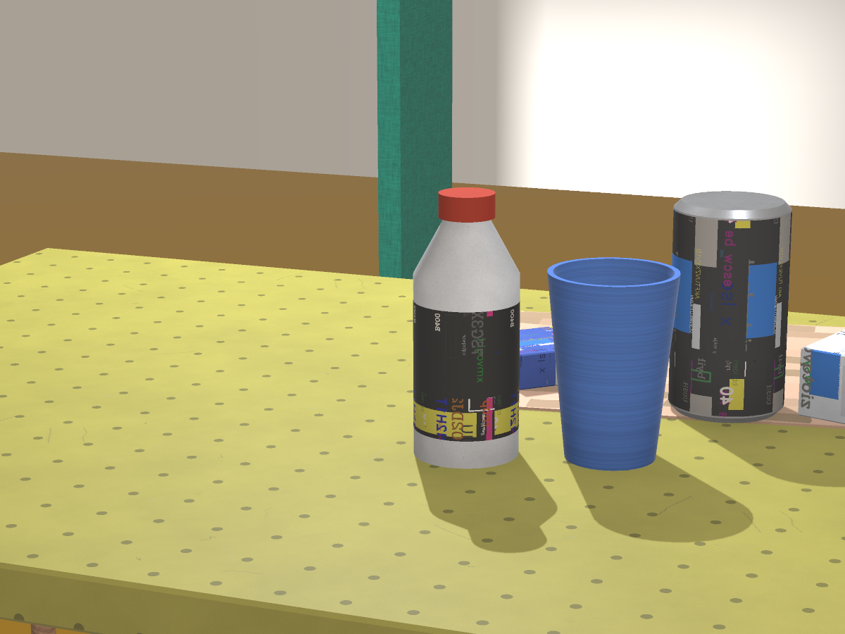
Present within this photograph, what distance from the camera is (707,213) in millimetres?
1123

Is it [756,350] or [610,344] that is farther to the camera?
[756,350]

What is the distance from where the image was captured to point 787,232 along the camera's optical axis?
1135 mm

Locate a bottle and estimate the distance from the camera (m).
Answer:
(466, 339), 1.059 m

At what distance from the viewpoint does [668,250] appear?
16.997ft

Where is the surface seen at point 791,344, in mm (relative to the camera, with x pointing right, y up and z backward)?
(238, -18, -1317)

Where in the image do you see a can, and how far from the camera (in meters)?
(730, 306), 1.129 meters

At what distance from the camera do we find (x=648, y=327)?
104.9 cm

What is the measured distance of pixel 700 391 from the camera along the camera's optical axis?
1146mm

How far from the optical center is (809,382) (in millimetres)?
1154

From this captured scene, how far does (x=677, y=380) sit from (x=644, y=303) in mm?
127

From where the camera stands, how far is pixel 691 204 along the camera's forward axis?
113.6cm

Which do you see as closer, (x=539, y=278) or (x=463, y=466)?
(x=463, y=466)

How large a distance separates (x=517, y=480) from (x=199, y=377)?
27.1 cm

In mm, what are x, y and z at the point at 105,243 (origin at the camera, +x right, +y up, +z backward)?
(-822, 191, -5281)

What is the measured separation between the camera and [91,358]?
1.294 metres

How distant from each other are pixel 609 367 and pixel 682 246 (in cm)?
11.8

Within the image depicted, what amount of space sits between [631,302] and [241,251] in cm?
418.6

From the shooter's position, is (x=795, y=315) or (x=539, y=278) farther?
(x=539, y=278)
